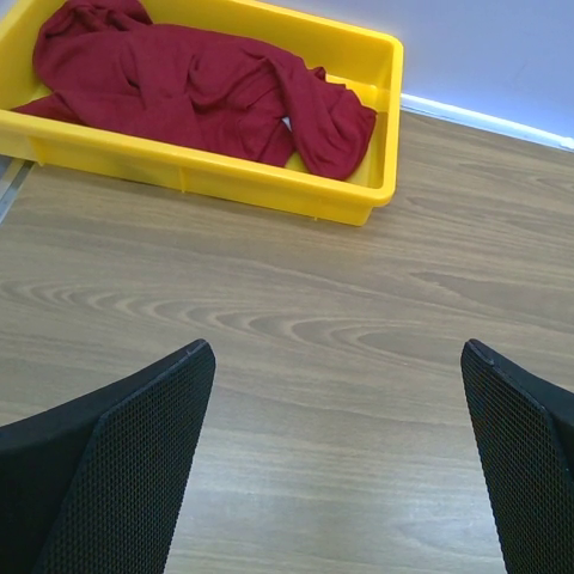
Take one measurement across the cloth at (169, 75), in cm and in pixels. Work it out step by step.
True size ≈ 34.0 cm
Opposite edges: (35, 47), (374, 118)
Size in pixels = √((374 − 35)² + (118 − 47)²) = 346 px
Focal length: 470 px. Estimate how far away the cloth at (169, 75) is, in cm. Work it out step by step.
Depth = focal length × true size / size in pixels = 470 × 34.0 / 346 = 46.2 cm
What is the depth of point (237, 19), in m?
0.51
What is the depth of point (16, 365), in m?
0.34
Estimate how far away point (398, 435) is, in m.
0.37
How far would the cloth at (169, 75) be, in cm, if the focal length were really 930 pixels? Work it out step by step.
Depth = focal length × true size / size in pixels = 930 × 34.0 / 346 = 91.4 cm
